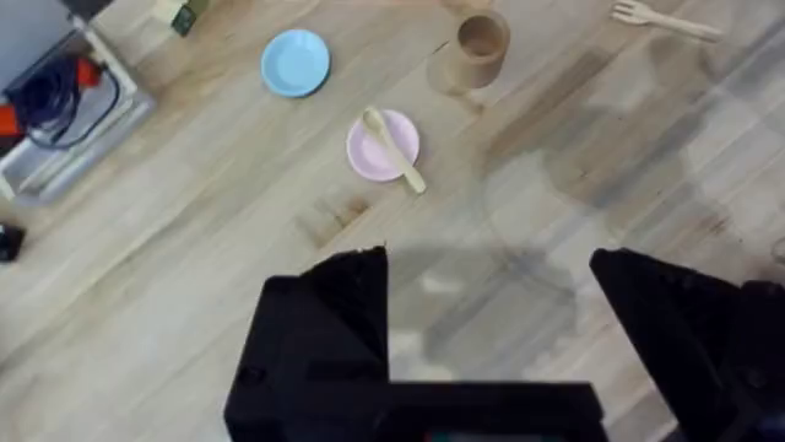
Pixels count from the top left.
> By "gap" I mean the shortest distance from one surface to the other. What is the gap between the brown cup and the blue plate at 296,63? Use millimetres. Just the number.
129
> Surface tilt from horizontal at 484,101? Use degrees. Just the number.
0
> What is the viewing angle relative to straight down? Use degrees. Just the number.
9
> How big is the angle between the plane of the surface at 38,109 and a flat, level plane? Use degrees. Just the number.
3
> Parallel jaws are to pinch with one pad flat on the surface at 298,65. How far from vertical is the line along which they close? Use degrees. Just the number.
2
